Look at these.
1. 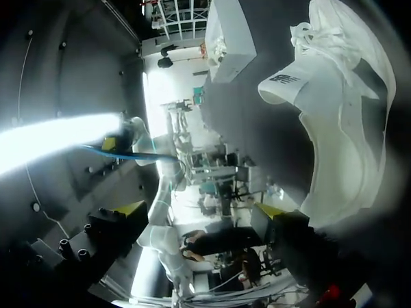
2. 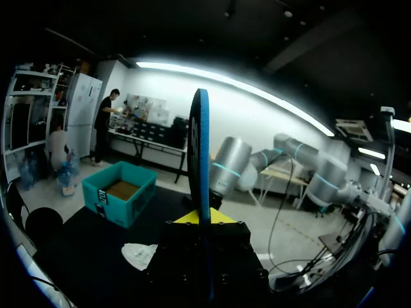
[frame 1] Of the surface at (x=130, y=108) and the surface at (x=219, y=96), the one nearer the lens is the surface at (x=219, y=96).
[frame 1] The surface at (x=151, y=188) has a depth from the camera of 15 feet.
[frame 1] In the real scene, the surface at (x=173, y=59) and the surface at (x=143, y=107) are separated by 6 feet, point to point.
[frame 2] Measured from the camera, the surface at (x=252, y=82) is 9 feet away.
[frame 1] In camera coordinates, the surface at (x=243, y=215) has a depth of 12 feet.
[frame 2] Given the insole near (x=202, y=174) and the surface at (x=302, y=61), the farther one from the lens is the surface at (x=302, y=61).
